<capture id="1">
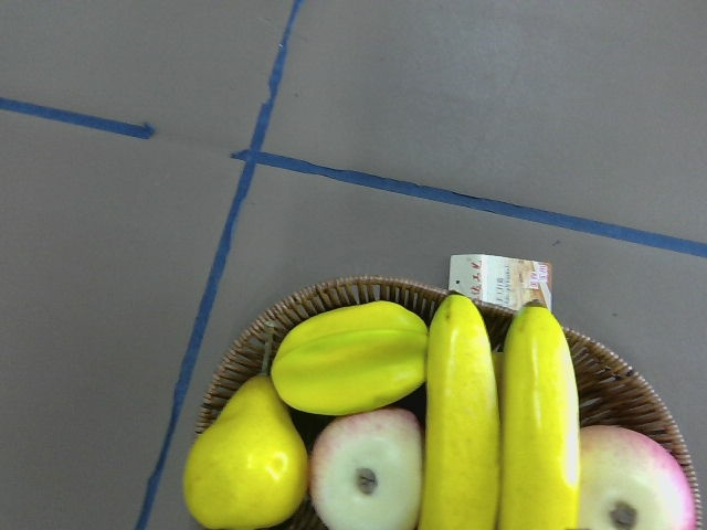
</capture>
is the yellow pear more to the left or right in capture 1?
left
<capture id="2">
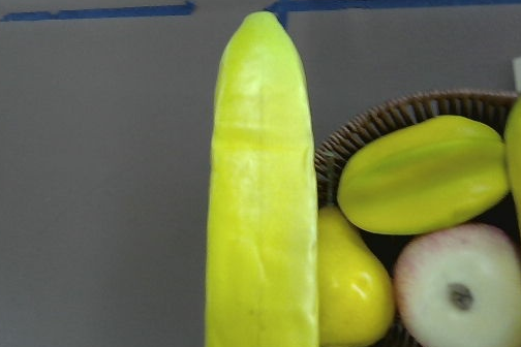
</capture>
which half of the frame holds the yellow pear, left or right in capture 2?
right
